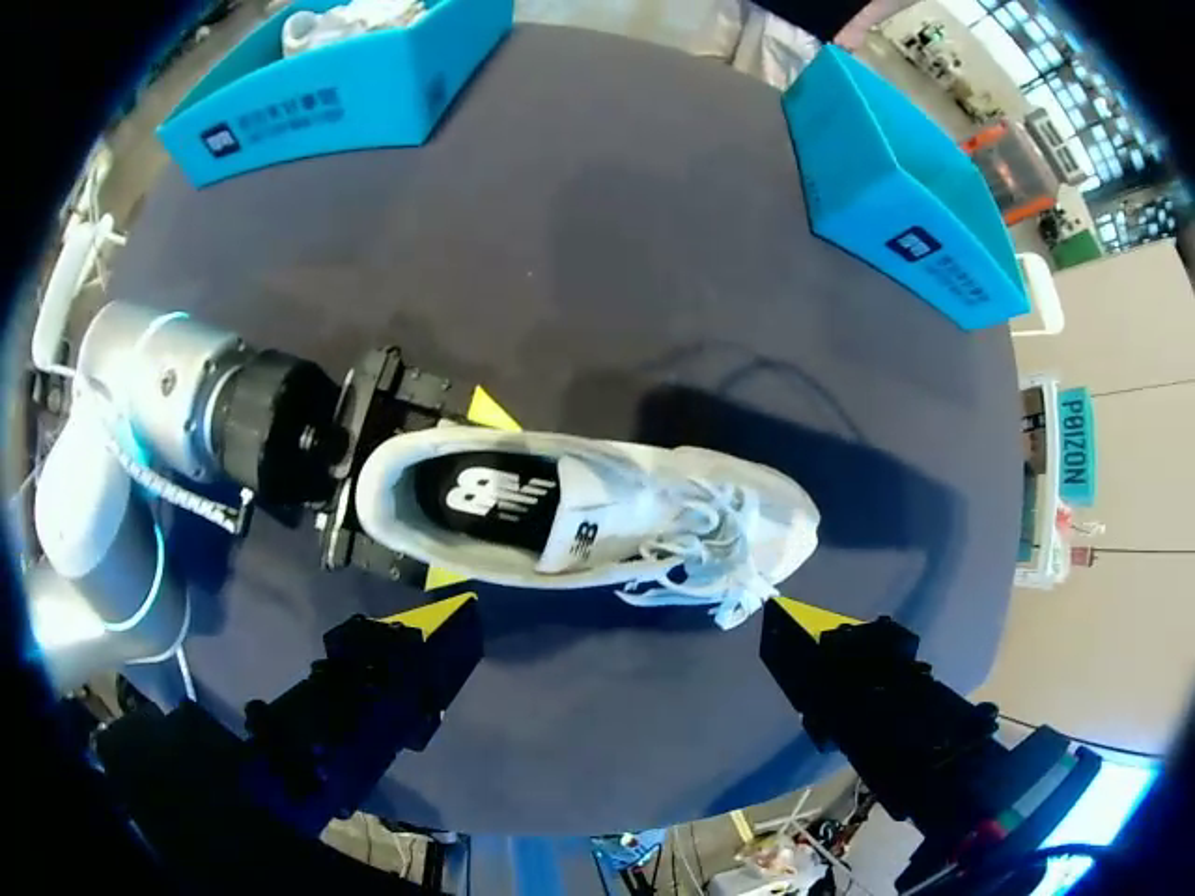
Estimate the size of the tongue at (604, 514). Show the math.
Actual span: about 4.5 cm
Edge pixels: (593, 566), (614, 469)
Span in the image = sqrt((614 - 593)^2 + (566 - 469)^2) = 99 px
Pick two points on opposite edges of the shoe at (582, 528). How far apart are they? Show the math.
Actual span: about 6.6 cm
Edge pixels: (571, 586), (600, 442)
Span in the image = sqrt((600 - 571)^2 + (586 - 442)^2) = 147 px
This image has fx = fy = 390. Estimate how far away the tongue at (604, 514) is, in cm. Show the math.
Distance = focal length * actual span / span in the image = 390 * 4.5 / 99 = 17.7 cm
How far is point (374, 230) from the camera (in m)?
0.234
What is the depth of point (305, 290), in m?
0.218
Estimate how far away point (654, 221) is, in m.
0.294
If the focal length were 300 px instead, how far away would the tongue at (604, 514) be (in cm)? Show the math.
Distance = focal length * actual span / span in the image = 300 * 4.5 / 99 = 13.6 cm
